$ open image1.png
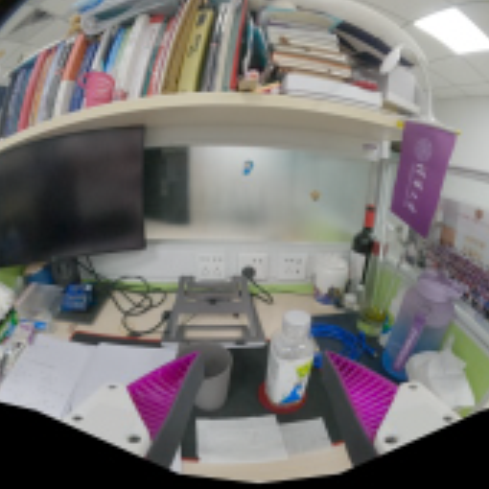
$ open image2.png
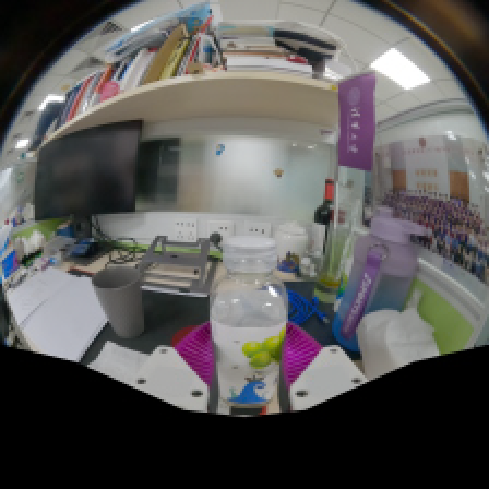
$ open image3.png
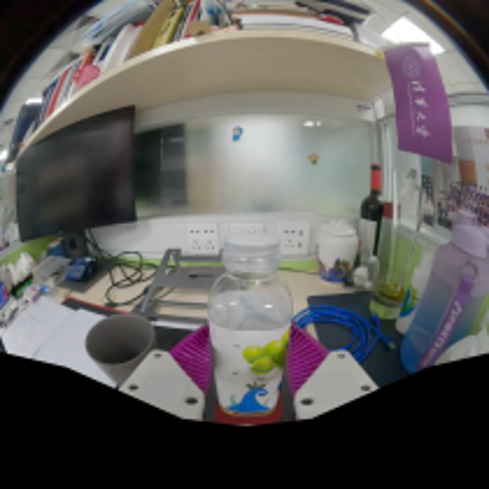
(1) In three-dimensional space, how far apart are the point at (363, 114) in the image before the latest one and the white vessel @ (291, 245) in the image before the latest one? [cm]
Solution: roughly 36.7 cm
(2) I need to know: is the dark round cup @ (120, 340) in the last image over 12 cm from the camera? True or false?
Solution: true
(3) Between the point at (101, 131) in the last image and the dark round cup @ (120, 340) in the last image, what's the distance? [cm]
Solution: The distance is about 51.3 cm.
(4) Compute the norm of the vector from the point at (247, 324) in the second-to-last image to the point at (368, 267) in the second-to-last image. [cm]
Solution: I'd say 17.9 cm.
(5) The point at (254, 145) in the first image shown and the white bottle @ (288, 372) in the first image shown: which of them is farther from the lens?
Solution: I think the point at (254, 145) in the first image shown.
